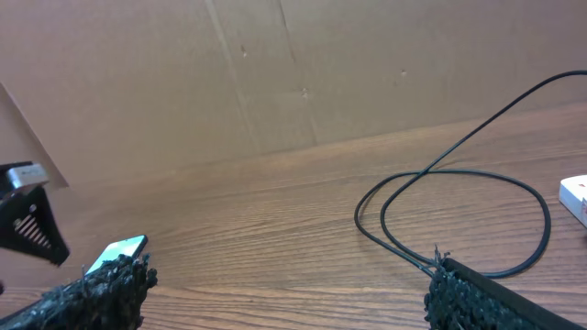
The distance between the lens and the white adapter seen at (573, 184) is 29.8 cm.
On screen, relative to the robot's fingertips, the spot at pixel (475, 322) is lower.
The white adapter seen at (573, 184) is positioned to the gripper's right.
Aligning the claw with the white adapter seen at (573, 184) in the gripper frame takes 28.4 cm right and 7.2 cm down.
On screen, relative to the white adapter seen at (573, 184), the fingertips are lower.
